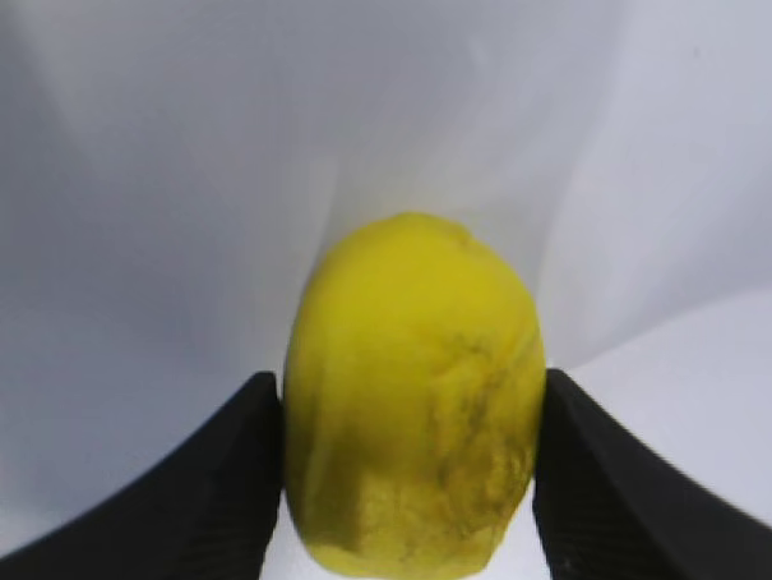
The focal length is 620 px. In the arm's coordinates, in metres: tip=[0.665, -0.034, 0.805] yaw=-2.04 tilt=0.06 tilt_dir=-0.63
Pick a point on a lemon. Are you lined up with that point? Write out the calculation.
Lemon: at (415, 403)
Where the gripper would land: (405, 414)
Error right in the picture ~ 0.000 m
Error up in the picture ~ 0.015 m
Picture right, in the arm's axes = (cos(yaw), sin(yaw)) = (cos(-2.04), sin(-2.04)) = (-0.452, -0.892)
Picture up, in the arm's axes = (-sin(yaw), cos(yaw)) = (0.892, -0.452)
Move = error right * picture right + error up * picture up = 0.000 * (-0.452, -0.892) + 0.015 * (0.892, -0.452) = (0.013, -0.007) m
New position = tip + move = (0.665, -0.034) + (0.013, -0.007) = (0.678, -0.041) m
Distance to move = sqrt(0.013**2 + (-0.007)**2) = 0.015 m
Lined up (within 0.02 m)? 0.015 < 0.02, so yes
